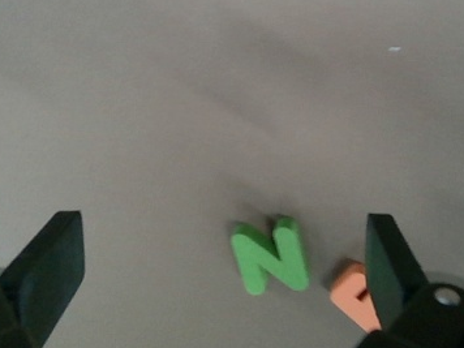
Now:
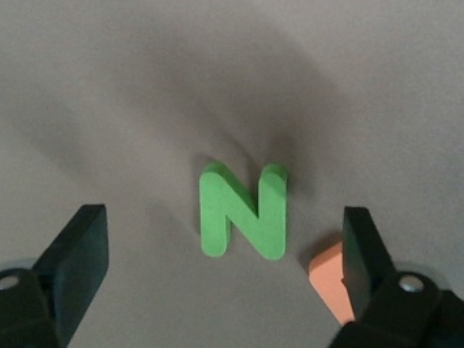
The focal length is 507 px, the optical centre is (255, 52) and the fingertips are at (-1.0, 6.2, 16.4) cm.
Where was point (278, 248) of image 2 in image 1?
[301, 280]
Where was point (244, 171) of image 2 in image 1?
[264, 226]
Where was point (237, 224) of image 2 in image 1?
[267, 268]
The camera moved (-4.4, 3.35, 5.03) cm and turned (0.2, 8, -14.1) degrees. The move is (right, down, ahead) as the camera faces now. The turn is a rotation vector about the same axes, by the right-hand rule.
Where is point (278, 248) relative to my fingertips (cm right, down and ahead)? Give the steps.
In image 1: (301, 280)
Lens distortion: small
With the camera's turn undone = (301, 280) rotated by (-0.2, -8, 14.1) degrees = (173, 279)
Shift in x = 173 - 278 = -105 px
Pixels from centre = 173 - 255 = -82 px
Depth = (focal length * move right - pixels from centre * move ahead) / shift = (507 * (-4.4) - (-82) * 5.03) / (-105) = (-2230.8 - (-412.46)) / (-105) = -1818.34 / (-105) = 17.3 cm
Right of the camera = (x - centre x) * depth / focal length = (278 - 255) * 17.3 / 507 = 0.8 cm
Down from the camera = (y - centre y) * depth / focal length = (248 - 52) * 17.3 / 507 = 6.7 cm
Offset = (right, down, depth) - fingertips = (0.8, 6.7, 17.3) - (-1.0, 6.2, 16.4) = (1.8, 0.5, 0.9) cm
Would closing now pinch that exact spot? maybe
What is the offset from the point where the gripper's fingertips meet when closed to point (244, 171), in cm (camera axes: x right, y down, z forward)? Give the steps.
In image 1: (264, 226)
Lens distortion: small
With the camera's turn undone = (264, 226) rotated by (-0.2, -8, 14.1) degrees = (150, 218)
Shift in x = 150 - 244 = -94 px
Pixels from centre = 150 - 255 = -105 px
Depth = (focal length * move right - pixels from centre * move ahead) / shift = (507 * (-4.4) - (-105) * 5.03) / (-94) = (-2230.8 - (-528.15)) / (-94) = -1702.65 / (-94) = 18.1 cm
Right of the camera = (x - centre x) * depth / focal length = (244 - 255) * 18.1 / 507 = -0.4 cm
Down from the camera = (y - centre y) * depth / focal length = (171 - 52) * 18.1 / 507 = 4.2 cm
Offset = (right, down, depth) - fingertips = (-0.4, 4.2, 18.1) - (-1.0, 6.2, 16.4) = (0.6, -2.0, 1.7) cm
Would closing now pinch that exact spot? no
